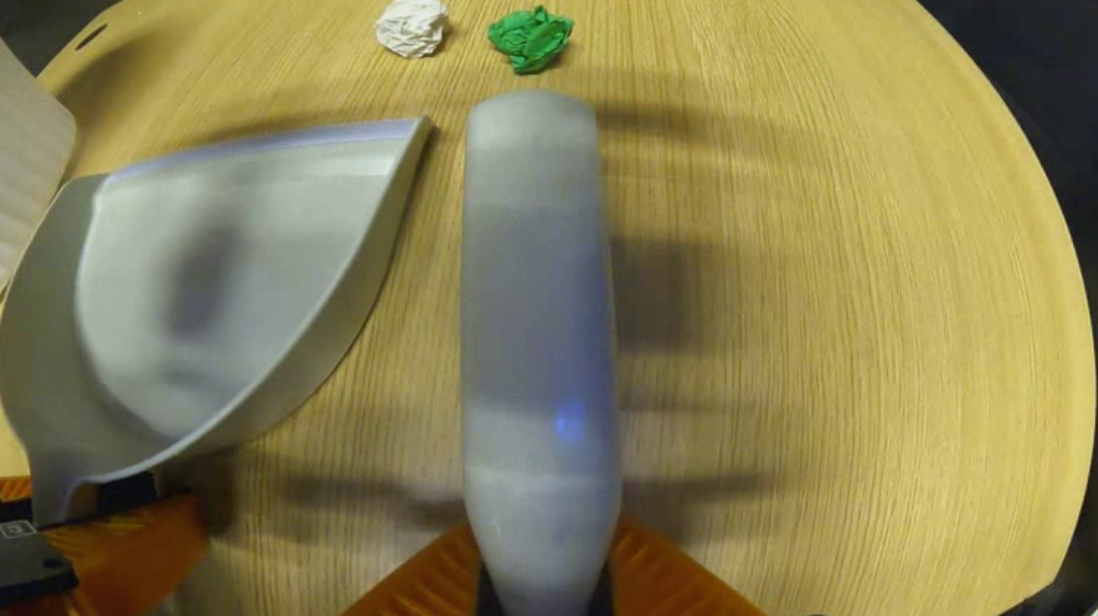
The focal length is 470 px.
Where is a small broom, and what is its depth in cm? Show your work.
Position in the image: (537, 354)
Edge pixels: (465, 475), (620, 469)
Size in pixels = √((620 - 465)² + (475 - 469)²) = 155 px
Real size ≈ 3.6 cm
Depth = focal length × real size / size in pixels = 470 × 3.6 / 155 = 10.9 cm
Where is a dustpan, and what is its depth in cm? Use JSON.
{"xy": [203, 282], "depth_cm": 17.6}
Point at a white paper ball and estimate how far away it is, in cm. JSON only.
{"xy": [411, 25], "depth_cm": 17.5}
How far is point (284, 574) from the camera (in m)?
0.144
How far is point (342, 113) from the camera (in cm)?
19.3
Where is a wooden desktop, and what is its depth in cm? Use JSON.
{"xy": [834, 282], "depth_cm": 16.1}
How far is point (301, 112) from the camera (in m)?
0.195
